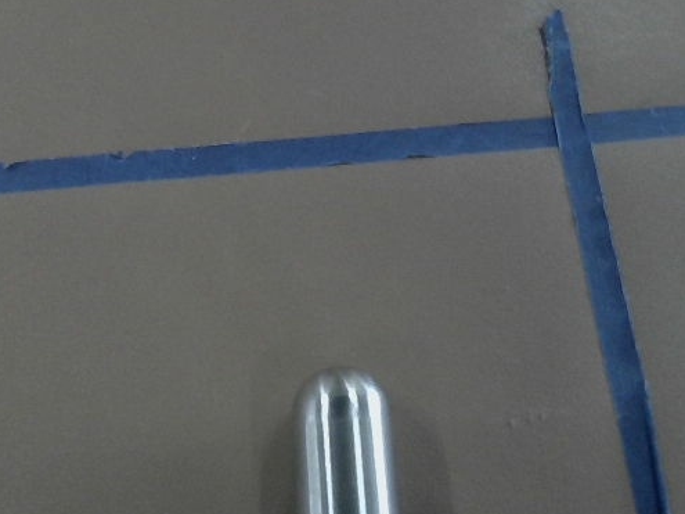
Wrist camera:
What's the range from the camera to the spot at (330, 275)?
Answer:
I'd say 18.1 cm.
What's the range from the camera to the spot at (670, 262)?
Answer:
I'd say 18.6 cm.
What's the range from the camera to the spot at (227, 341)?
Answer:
I'd say 17.5 cm.
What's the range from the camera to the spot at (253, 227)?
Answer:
I'd say 18.4 cm.
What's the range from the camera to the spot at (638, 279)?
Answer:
I'd say 18.4 cm.
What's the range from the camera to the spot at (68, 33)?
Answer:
I'd say 20.0 cm.
